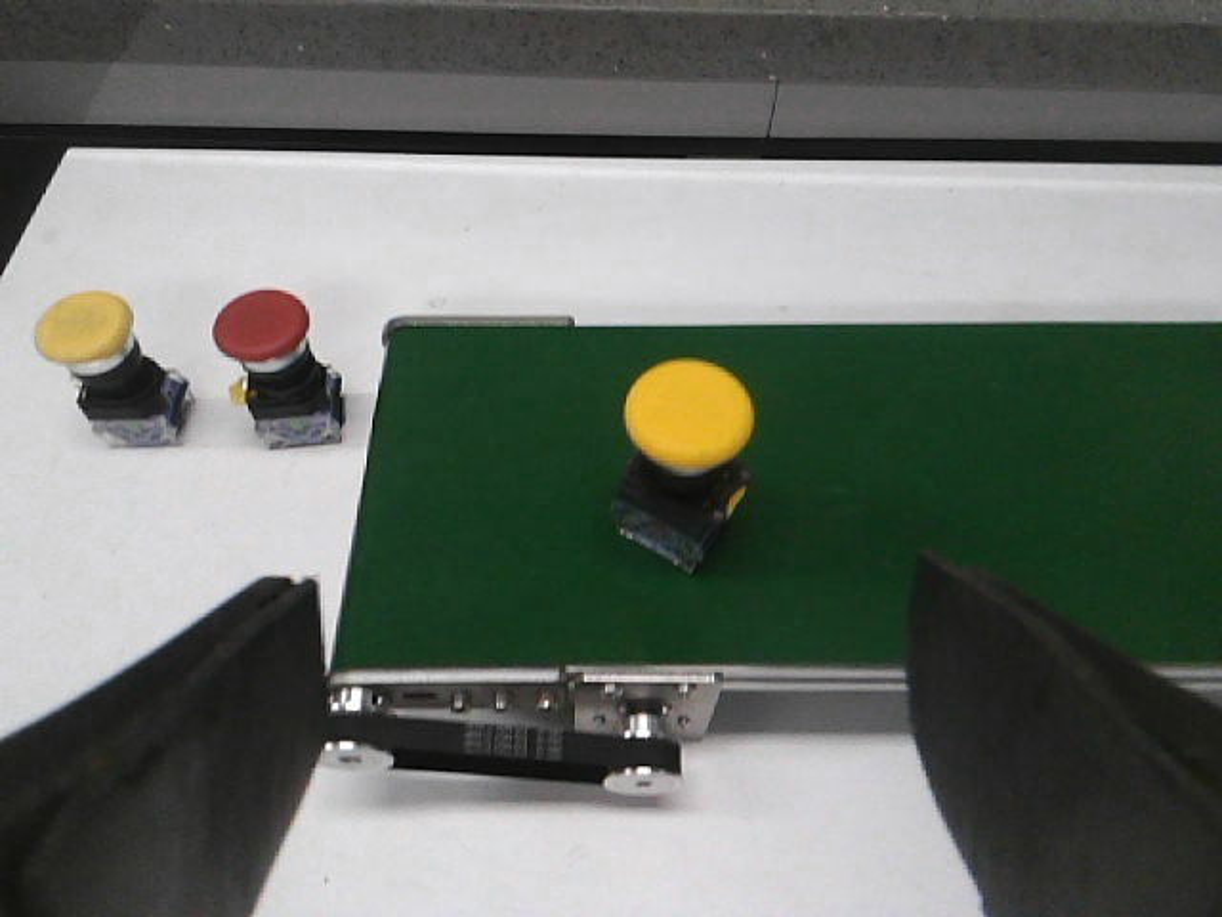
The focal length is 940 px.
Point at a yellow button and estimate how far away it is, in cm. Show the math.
Pixel: (690, 415)
Endpoints: (625, 416), (753, 416)
Span in pixels = 753 - 625 = 128 px
True span ~ 3.9 cm
Distance = focal length * true span / span in pixels = 940 * 3.9 / 128 = 28.6 cm
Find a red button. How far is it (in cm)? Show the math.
Pixel: (260, 325)
Endpoints: (214, 326), (308, 326)
Span in pixels = 308 - 214 = 94 px
True span ~ 3.7 cm
Distance = focal length * true span / span in pixels = 940 * 3.7 / 94 = 37.0 cm
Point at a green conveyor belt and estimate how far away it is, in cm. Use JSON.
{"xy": [1045, 453], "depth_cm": 35.6}
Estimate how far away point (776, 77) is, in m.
0.510
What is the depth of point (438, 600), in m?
0.322
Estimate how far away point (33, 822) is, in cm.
6.1
